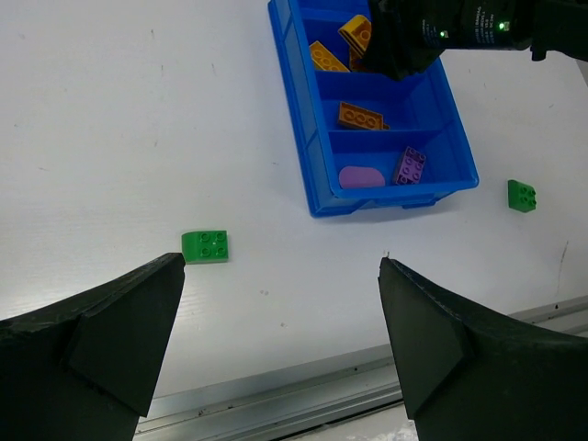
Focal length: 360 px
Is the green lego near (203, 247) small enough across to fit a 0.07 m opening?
Yes
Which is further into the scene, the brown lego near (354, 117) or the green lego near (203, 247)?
brown lego
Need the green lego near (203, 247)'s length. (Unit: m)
0.047
